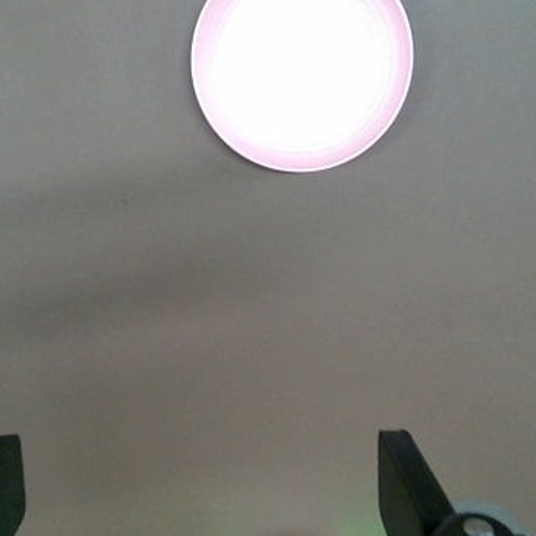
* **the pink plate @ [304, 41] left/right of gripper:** Right
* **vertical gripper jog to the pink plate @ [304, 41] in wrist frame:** Up: 178 millimetres
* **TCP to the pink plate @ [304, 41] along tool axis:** 405 millimetres
